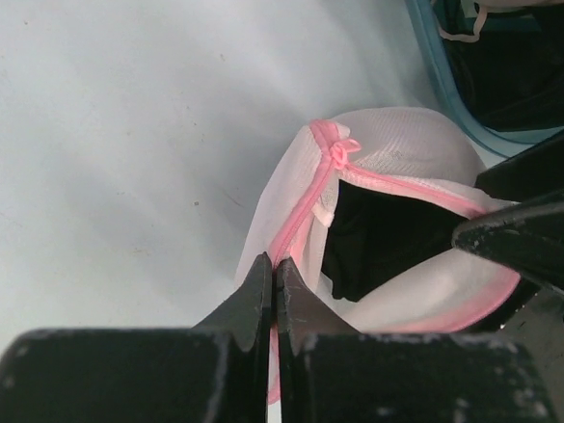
From where this photo was taken, how far away is the spot at x=371, y=102? Around 13.6 in.
When you look at this picture and think about how far things are from the camera, which would you say is nearer, the spot at x=77, y=403 or the spot at x=235, y=232? The spot at x=77, y=403.
Is the gap between the camera and the spot at x=23, y=270 smaller than 30 in? Yes.
Report the point-to-point distance between the spot at x=111, y=9 and the spot at x=493, y=285. Around 14.6 in.
